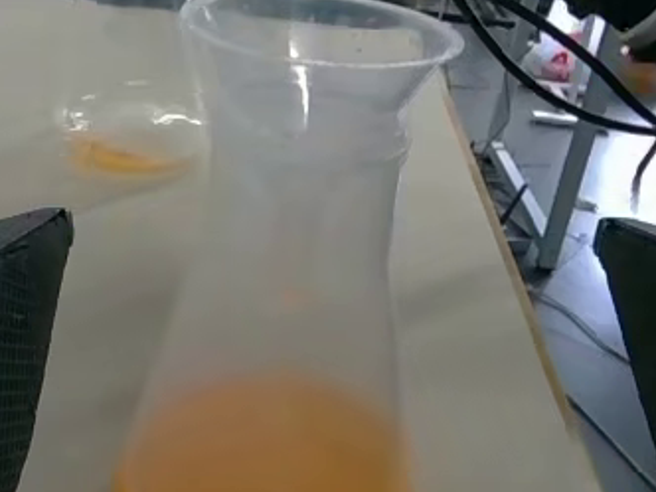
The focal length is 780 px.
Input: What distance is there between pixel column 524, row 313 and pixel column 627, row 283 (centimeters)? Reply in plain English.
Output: Close to 29 cm.
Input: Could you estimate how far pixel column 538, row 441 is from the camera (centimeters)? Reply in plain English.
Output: Roughly 31 cm.
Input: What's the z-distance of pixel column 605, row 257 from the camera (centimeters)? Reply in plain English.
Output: Somewhere near 11 cm.
